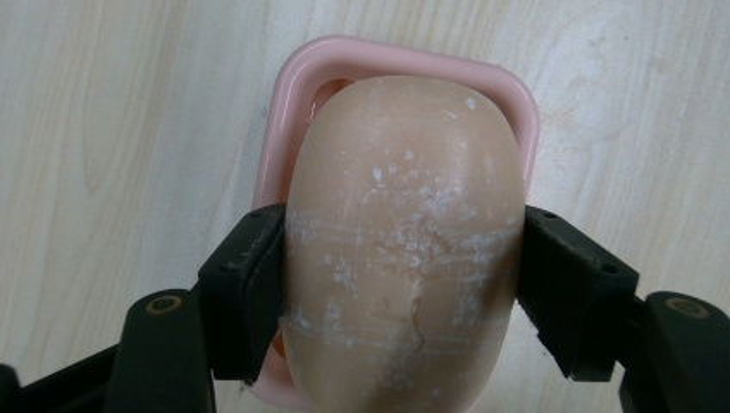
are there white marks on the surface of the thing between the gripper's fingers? yes, it has white specks and scuffs on it.
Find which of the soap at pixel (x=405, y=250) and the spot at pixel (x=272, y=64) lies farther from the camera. the spot at pixel (x=272, y=64)
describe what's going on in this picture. a black two-fingered gripper is closed around a tan, rounded bar that looks like soap. behind it is a pink dish with rounded corners, resting on a pale wood-grain surface.
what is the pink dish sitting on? it's sitting on a light wood-grain surface.
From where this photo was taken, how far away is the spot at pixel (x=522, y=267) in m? 0.089m
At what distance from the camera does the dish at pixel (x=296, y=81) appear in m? 0.122m
